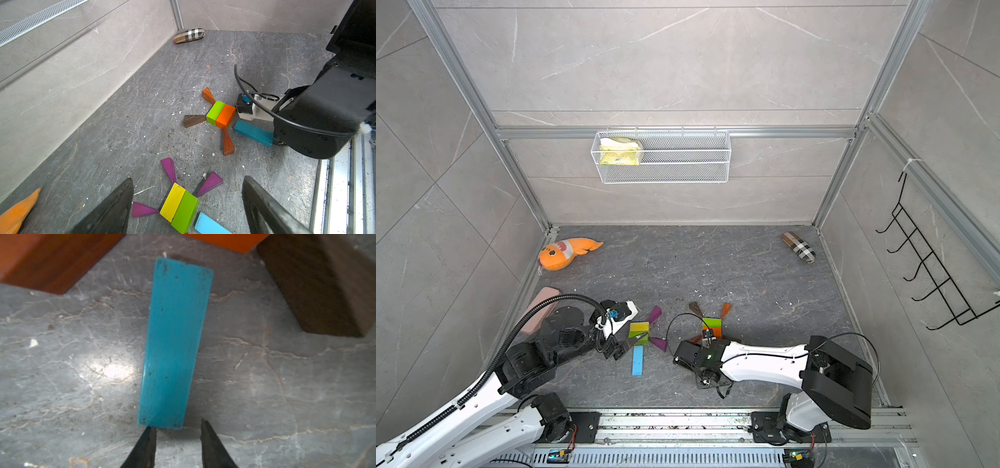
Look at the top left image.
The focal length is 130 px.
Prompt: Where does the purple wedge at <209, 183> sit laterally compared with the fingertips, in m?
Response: Right by 0.045 meters.

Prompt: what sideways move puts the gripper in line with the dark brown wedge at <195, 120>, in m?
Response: Right by 0.020 meters.

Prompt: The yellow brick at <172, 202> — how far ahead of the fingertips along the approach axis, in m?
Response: 0.097 meters.

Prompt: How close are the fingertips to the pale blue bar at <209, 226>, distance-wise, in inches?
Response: 8.5 inches.

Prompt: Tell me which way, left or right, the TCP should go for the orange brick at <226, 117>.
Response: Right.

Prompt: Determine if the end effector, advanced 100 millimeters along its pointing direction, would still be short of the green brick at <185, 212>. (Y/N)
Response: N.

